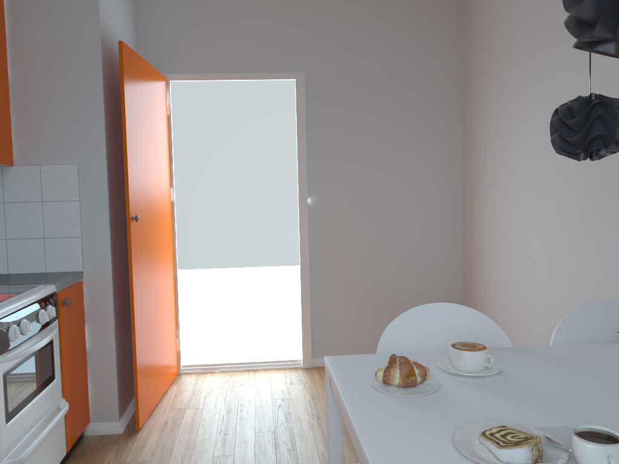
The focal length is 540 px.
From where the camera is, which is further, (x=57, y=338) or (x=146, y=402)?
(x=146, y=402)

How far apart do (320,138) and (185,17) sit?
122cm

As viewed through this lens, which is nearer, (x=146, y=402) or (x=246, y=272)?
(x=146, y=402)

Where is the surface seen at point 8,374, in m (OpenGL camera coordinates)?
(-1.02, -0.53, -1.92)

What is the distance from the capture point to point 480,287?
141 inches

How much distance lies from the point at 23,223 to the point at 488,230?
272 cm

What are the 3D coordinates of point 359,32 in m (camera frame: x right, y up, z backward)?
(0.46, 1.33, -3.70)

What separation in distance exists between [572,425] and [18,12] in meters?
2.90

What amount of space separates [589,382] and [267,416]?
202cm

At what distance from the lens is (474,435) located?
3.31 ft

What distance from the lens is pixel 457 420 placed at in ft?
3.55

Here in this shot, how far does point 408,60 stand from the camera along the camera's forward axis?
3.74 metres

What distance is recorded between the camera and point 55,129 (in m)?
2.71

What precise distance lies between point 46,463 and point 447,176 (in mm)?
2961

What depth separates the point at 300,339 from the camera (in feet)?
27.8

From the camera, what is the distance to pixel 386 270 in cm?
382

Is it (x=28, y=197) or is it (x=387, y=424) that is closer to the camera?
(x=387, y=424)

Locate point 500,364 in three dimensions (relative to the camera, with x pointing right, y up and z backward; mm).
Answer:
(529, -353, -1365)

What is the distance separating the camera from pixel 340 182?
12.3ft

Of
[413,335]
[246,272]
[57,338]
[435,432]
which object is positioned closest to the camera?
[435,432]

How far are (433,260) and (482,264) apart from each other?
39 cm

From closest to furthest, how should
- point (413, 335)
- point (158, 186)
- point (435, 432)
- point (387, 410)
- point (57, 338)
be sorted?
1. point (435, 432)
2. point (387, 410)
3. point (413, 335)
4. point (57, 338)
5. point (158, 186)

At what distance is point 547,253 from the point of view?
273 cm
